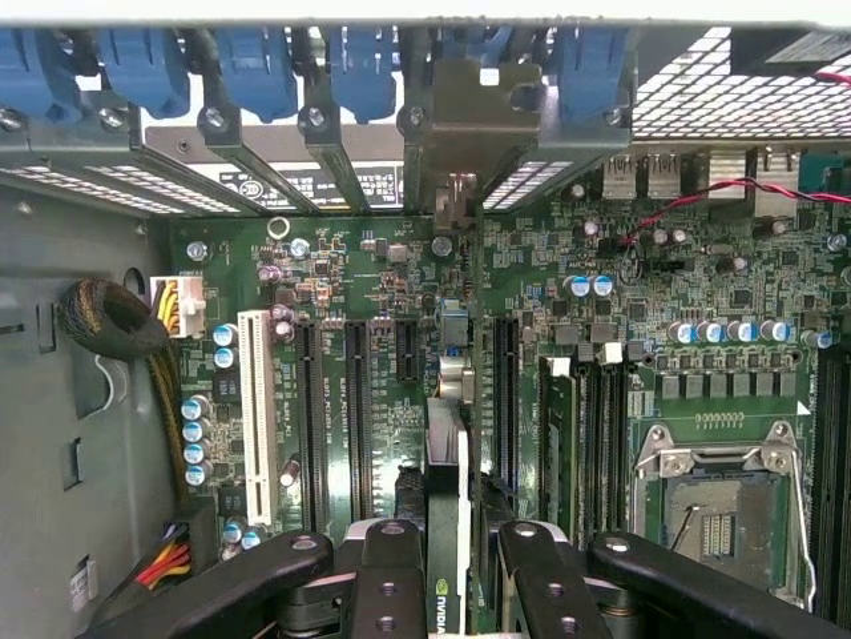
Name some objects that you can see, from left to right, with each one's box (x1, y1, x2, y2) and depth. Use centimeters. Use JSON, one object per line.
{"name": "blue plastic latch", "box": [0, 29, 82, 125], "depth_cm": 9.1}
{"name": "blue plastic latch", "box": [97, 28, 190, 118], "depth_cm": 9.1}
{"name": "white power connector", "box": [150, 276, 206, 338], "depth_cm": 19.6}
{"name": "green motherboard", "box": [172, 200, 851, 602], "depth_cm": 22.5}
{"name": "blue plastic latch", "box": [215, 28, 298, 124], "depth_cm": 9.1}
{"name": "white PCI slot", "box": [238, 310, 278, 526], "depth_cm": 20.5}
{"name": "silver capacitor", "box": [270, 304, 295, 323], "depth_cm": 20.8}
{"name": "silver capacitor", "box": [273, 322, 295, 343], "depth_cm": 20.7}
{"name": "silver capacitor", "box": [279, 455, 301, 489], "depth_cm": 21.5}
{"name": "black expansion slot", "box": [295, 322, 328, 532], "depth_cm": 21.5}
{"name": "blue plastic latch", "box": [330, 27, 396, 124], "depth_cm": 9.5}
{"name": "black expansion slot", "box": [344, 321, 374, 521], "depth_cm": 21.8}
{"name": "black expansion slot", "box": [395, 320, 420, 382], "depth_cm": 21.5}
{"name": "blue plastic latch", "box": [443, 27, 512, 68], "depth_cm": 9.6}
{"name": "black expansion slot", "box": [493, 318, 520, 491], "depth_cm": 21.7}
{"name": "blue plastic latch", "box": [553, 27, 628, 121], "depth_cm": 9.2}
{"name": "black expansion slot", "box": [810, 345, 851, 630], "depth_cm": 23.3}

